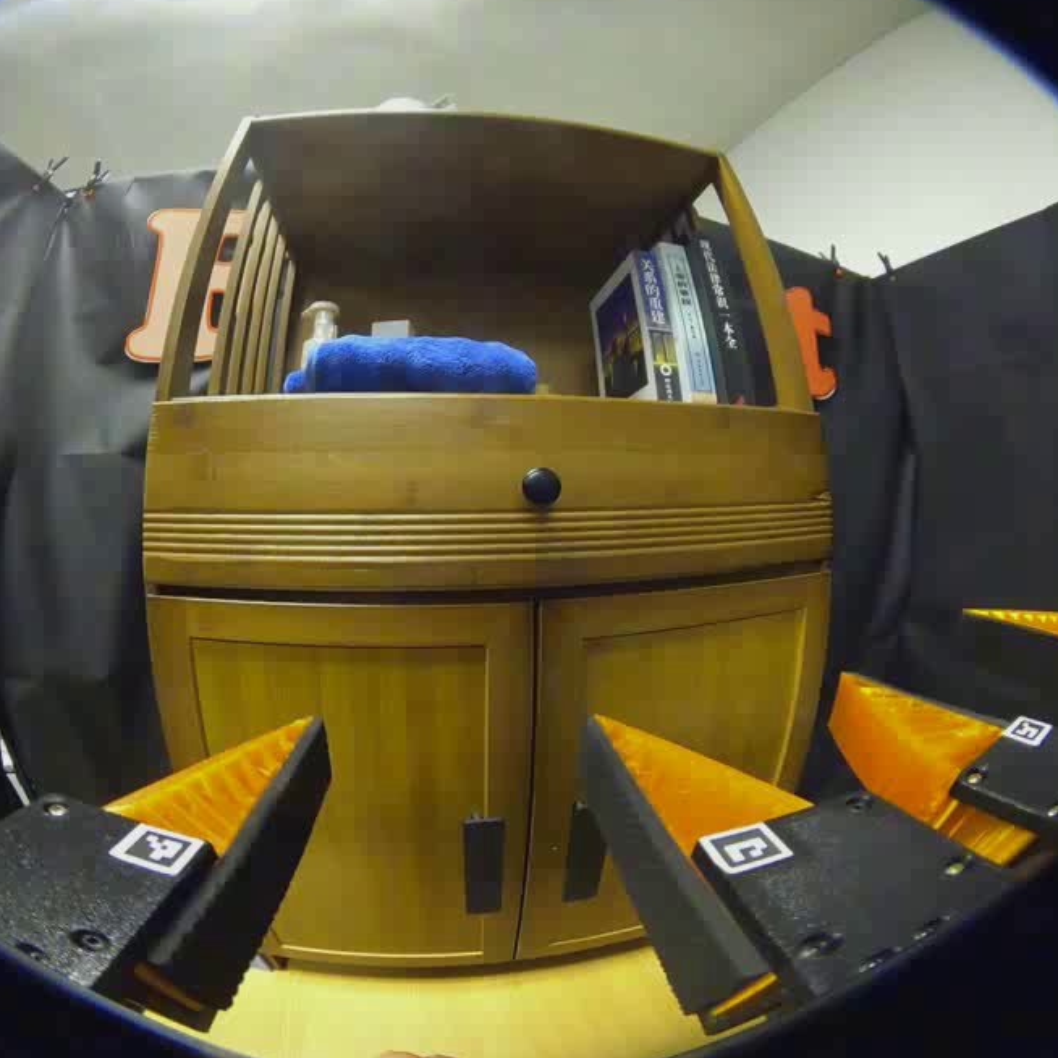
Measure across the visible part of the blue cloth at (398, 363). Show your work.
Physical span ≈ 17.1 cm
Opposite edges: (309, 363), (534, 365)
Span in the image = √((534 − 309)² + (365 − 363)²) = 225 px
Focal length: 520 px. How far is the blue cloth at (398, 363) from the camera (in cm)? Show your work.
Distance = focal length × physical span ÷ span in the image = 520 × 17.1 ÷ 225 = 39.5 cm
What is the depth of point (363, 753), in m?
0.308
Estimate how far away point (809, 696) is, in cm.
34.2
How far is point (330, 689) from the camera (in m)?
0.309
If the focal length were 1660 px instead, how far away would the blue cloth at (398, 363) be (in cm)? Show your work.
Distance = focal length × physical span ÷ span in the image = 1660 × 17.1 ÷ 225 = 126.2 cm
